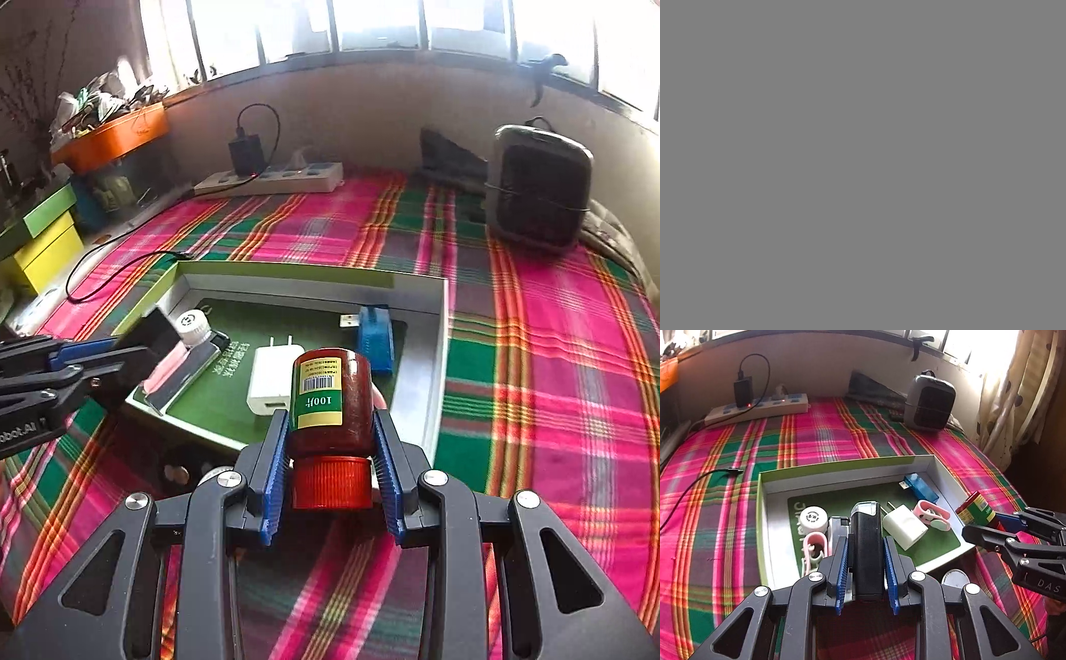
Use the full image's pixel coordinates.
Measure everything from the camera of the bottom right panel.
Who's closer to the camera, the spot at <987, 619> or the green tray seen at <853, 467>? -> the spot at <987, 619>
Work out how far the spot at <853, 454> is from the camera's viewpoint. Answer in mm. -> about 283 millimeters
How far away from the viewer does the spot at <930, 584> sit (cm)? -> about 7.1 centimeters
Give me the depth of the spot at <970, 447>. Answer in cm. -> about 41.4 centimeters
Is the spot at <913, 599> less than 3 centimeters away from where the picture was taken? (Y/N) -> N
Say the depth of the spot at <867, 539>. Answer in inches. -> about 4.4 inches
